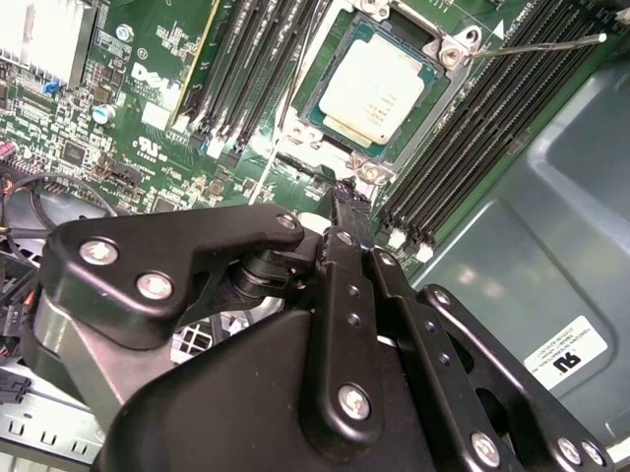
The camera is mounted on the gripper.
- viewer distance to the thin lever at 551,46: 140 millimetres
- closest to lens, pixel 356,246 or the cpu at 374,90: Pixel 356,246
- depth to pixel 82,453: 245 millimetres
